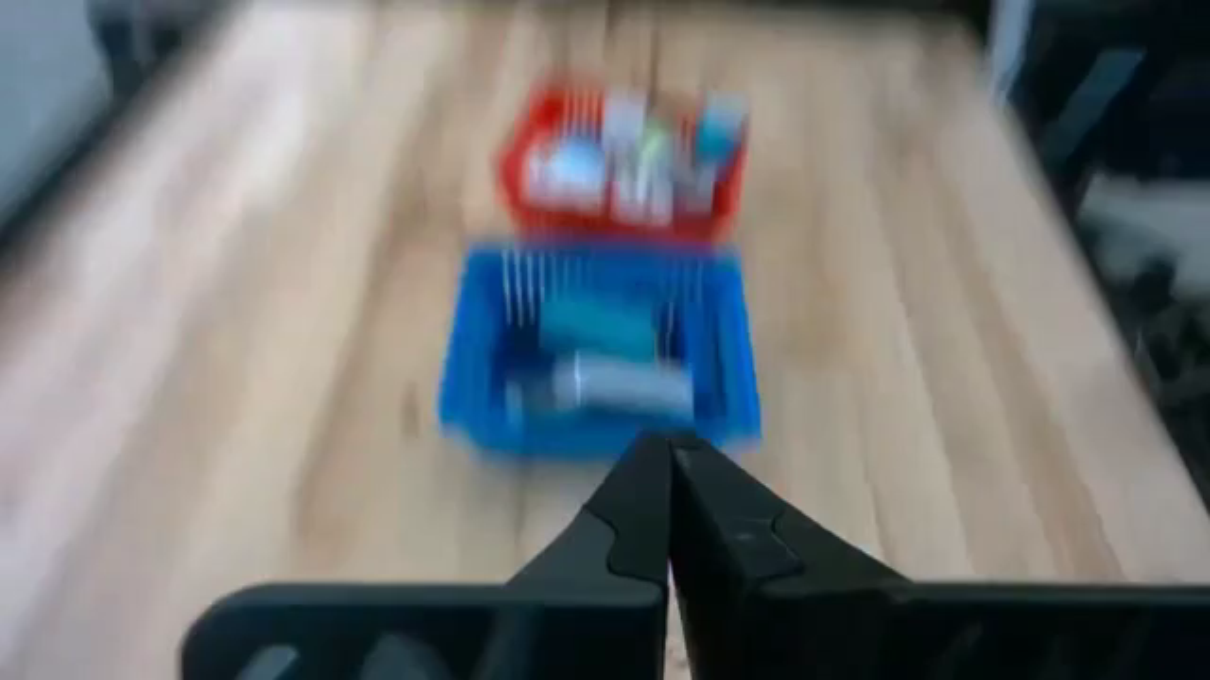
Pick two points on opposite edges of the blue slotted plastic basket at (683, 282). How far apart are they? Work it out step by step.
True size ≈ 15.5 cm
Edge pixels: (449, 350), (751, 350)
Apparent size = 751 − 449 = 302 px
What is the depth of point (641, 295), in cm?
35.5
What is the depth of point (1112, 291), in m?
0.434
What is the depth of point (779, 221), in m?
0.464
